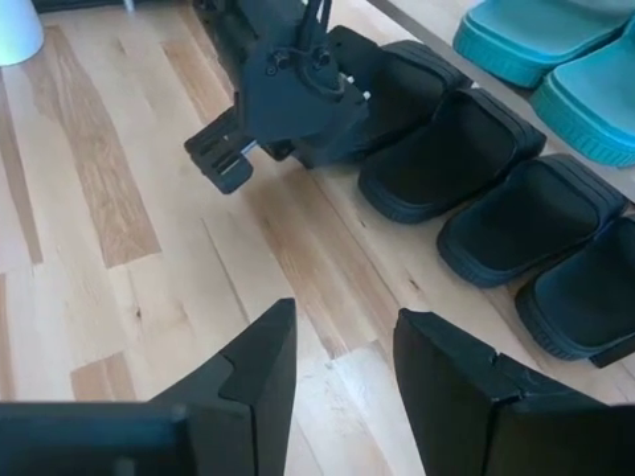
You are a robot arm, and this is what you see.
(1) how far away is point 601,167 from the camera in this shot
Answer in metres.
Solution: Somewhere near 0.272 metres.
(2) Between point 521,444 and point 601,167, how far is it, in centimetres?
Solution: Just about 27.5 centimetres.
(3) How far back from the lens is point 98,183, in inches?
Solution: I'd estimate 15.7 inches.
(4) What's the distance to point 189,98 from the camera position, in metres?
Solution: 0.483 metres or so.
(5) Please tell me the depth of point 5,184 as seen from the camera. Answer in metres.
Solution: Maybe 0.382 metres.
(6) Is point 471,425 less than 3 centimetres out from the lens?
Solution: no
